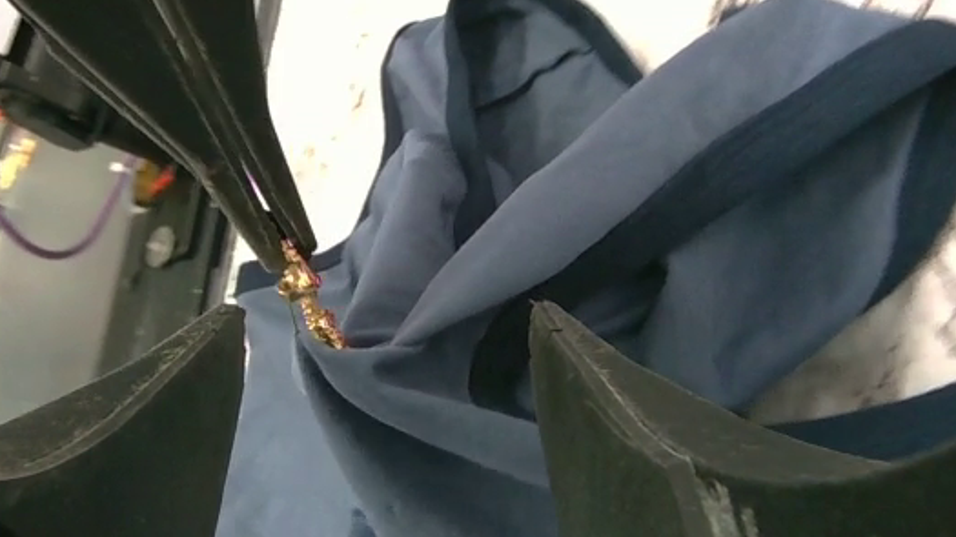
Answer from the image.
The gripper's remaining advance to be level with the garment near (714, 208) is 1.3 inches.
In the left-right direction, the garment near (714, 208) is displaced from the claw by 3.1 inches to the right.
